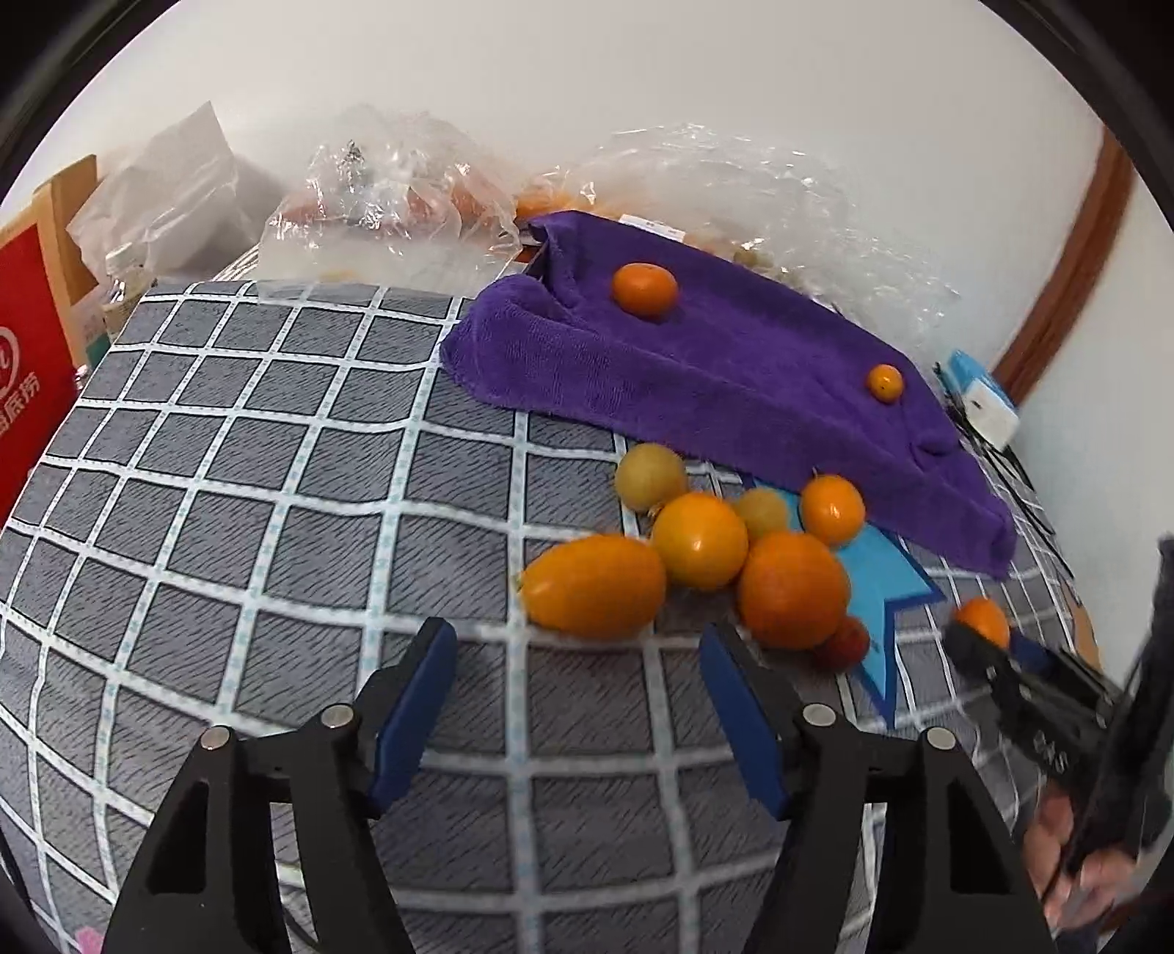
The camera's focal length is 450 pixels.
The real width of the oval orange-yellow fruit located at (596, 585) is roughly 3.0 cm.
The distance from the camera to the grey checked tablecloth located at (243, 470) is 13.2 cm.
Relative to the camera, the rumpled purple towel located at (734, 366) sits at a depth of 25.2 cm.
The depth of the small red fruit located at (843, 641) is 13.5 cm.
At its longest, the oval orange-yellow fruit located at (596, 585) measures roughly 4.2 cm.
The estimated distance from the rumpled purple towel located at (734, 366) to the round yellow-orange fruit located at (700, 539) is 16.0 cm.
